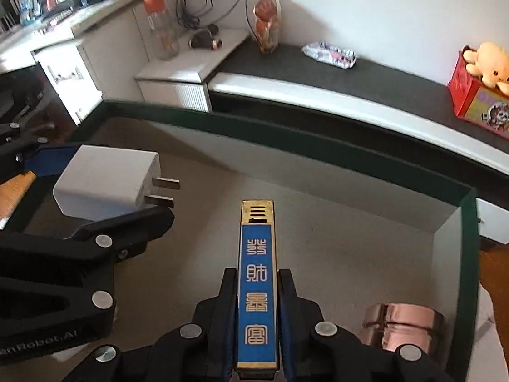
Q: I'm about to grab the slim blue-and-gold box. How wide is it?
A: Approximately 1.4 cm.
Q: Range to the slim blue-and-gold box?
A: That's 9.8 cm.
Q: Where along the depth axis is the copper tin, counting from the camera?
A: It's about 10.7 cm away.
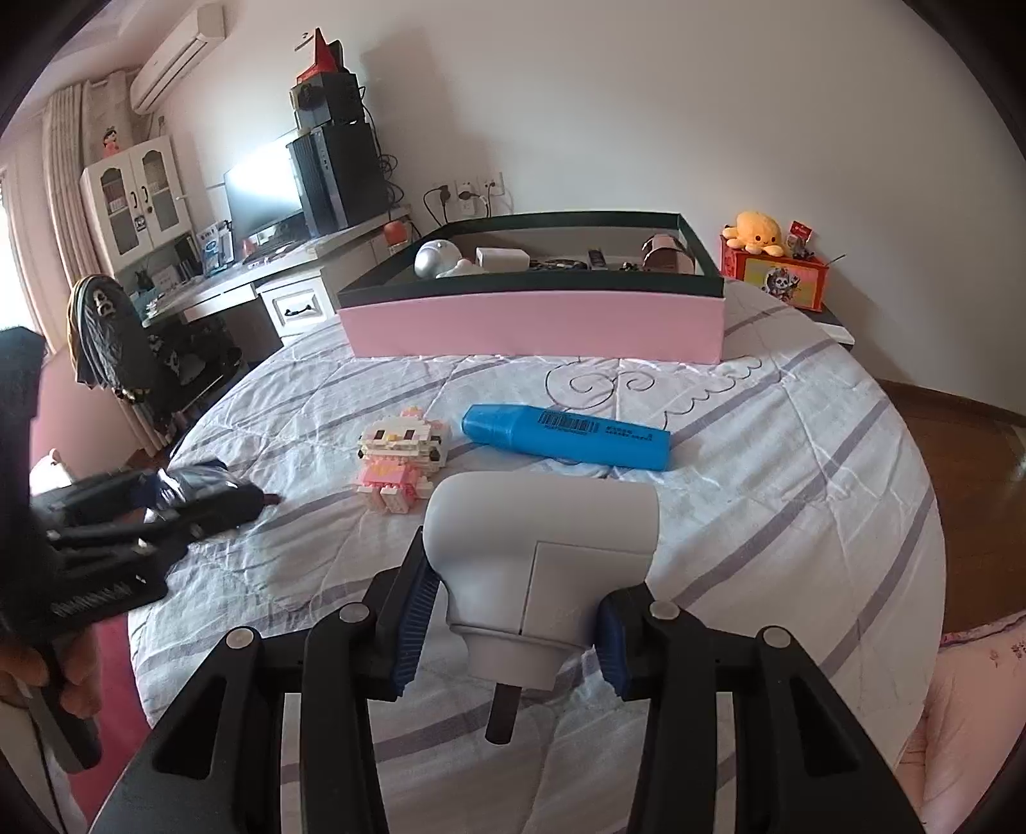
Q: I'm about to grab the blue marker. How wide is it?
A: Approximately 2.4 cm.
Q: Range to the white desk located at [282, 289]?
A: That's 99.5 cm.
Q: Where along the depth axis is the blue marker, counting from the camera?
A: It's about 18.0 cm away.
